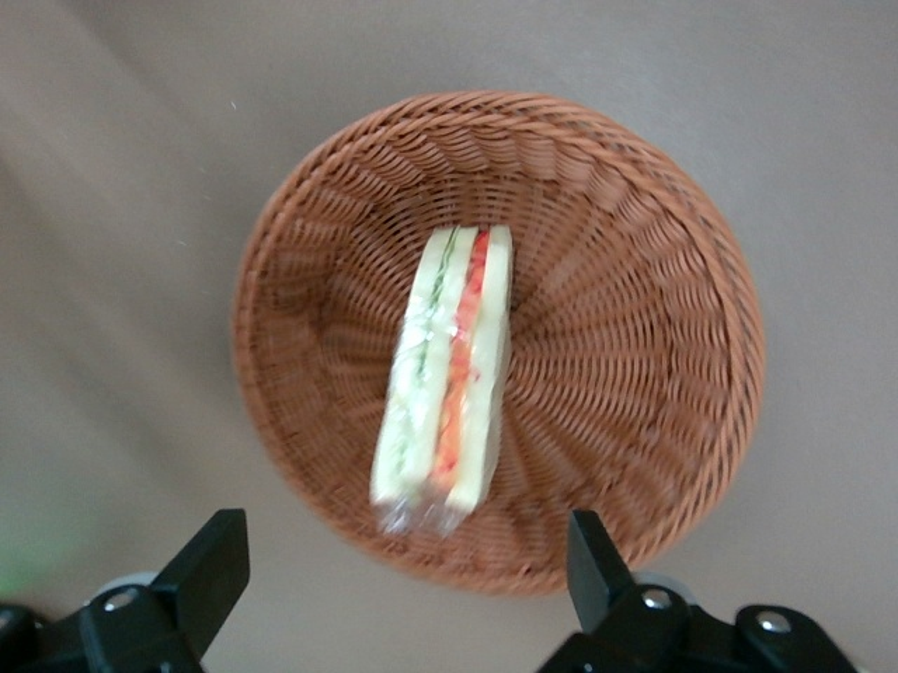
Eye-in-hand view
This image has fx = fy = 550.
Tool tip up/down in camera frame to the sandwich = up
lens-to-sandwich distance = 10 inches
